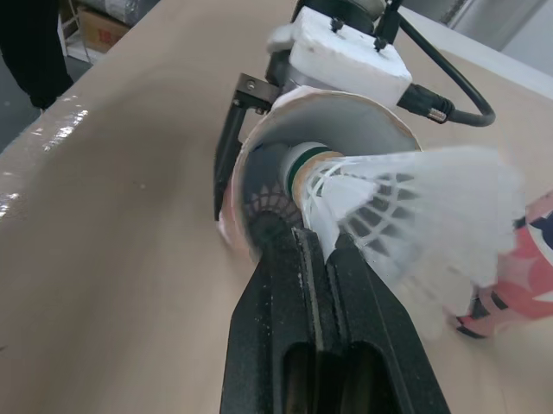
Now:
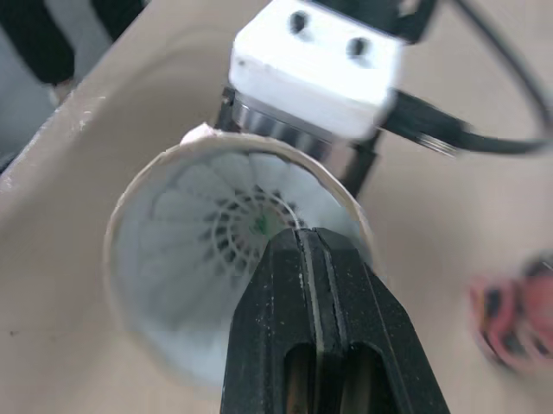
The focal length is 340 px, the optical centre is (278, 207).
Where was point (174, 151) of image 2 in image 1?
moved
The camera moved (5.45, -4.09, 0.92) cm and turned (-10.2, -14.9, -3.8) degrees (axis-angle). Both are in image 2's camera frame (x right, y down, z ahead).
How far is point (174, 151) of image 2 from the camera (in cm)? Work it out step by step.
Same point in image 1: it moved, so can't triangulate
Estimated depth ≈ 8.7 cm
